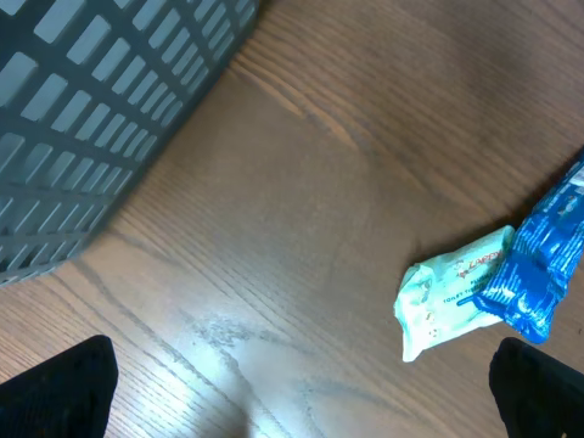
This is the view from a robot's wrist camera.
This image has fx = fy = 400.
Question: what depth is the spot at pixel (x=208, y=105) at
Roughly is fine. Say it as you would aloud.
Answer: thirty-nine centimetres

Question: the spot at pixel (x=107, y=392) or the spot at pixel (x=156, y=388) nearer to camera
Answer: the spot at pixel (x=107, y=392)

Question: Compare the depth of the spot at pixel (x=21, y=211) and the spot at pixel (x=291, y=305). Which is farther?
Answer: the spot at pixel (x=291, y=305)

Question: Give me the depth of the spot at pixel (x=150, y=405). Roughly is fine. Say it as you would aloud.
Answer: thirty-seven centimetres

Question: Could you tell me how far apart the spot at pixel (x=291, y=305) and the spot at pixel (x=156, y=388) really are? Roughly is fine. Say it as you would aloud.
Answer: fifteen centimetres

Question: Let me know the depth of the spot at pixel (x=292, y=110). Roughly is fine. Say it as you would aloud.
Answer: thirty-eight centimetres

